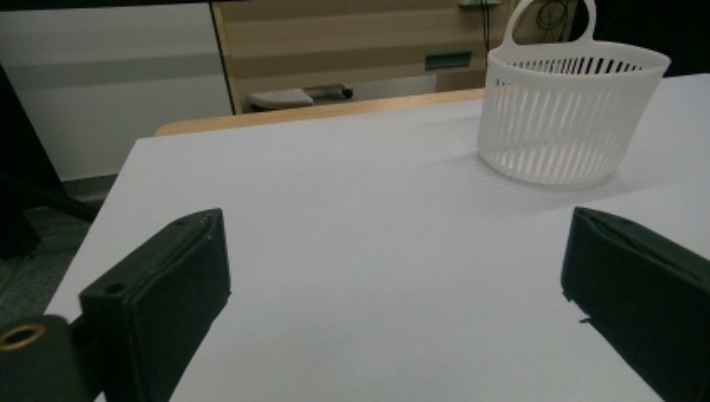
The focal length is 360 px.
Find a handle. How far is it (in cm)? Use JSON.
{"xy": [585, 37], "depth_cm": 32.7}
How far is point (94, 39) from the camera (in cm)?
113.5
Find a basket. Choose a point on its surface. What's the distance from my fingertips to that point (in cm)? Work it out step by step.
Where the fingertips would meet: at (386, 225), depth ≈ 11.4 cm
Basket: at (570, 89), depth ≈ 25.3 cm
Ahead = object depth - fingertip depth = 25.3 - 11.4 = 13.9 cm
Right of the fingertips ≈ 14.1 cm
Down from the fingertips ≈ -8.6 cm
Total distance = √(ahead² + right² + down²) = √(13.9² + 14.1² + (-8.6)²) = 21.6 cm
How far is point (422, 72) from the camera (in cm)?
154.1
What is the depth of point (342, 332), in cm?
19.3
